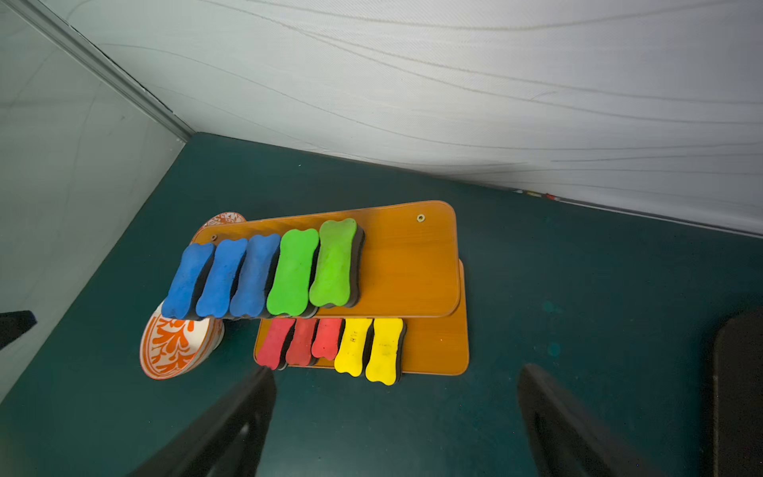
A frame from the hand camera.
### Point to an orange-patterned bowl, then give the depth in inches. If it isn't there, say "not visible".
<173, 351>, 15 in

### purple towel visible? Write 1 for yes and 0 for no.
0

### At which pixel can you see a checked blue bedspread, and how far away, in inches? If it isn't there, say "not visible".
not visible

